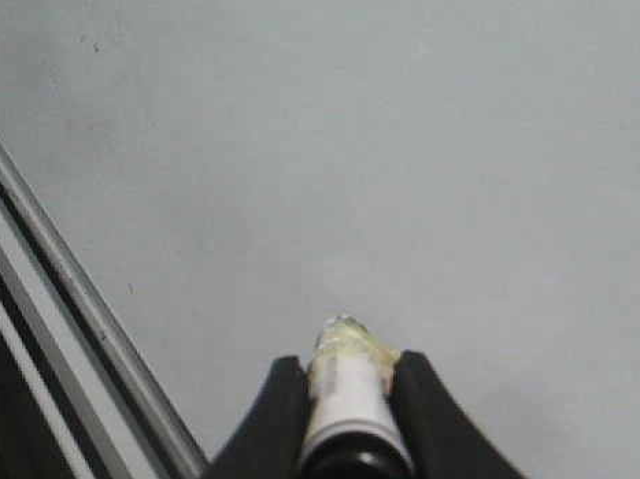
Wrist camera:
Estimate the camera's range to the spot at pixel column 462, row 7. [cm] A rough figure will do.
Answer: 23 cm.
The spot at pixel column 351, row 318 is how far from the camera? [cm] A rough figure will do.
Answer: 27 cm.
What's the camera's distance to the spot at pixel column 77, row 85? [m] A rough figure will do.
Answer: 0.42 m.
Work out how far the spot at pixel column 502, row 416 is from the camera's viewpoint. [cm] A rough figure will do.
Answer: 23 cm.
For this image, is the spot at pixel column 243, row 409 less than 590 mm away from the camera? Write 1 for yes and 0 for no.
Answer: 1
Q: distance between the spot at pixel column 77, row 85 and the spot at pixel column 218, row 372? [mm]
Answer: 203 mm.
